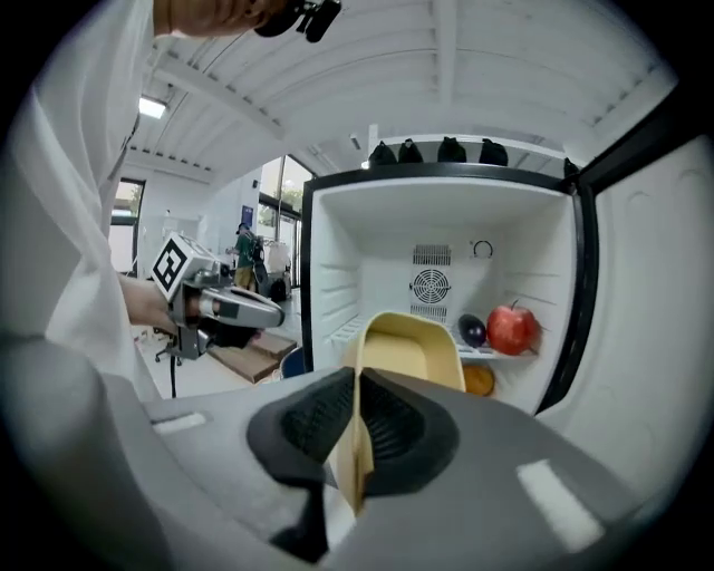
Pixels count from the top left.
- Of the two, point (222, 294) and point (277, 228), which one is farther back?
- Point (277, 228).
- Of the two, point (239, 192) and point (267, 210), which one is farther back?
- Point (267, 210).
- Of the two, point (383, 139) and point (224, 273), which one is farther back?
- Point (383, 139).
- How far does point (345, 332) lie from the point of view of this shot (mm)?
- Approximately 316 millimetres.
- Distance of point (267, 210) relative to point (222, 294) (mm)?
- Approximately 4849 millimetres.
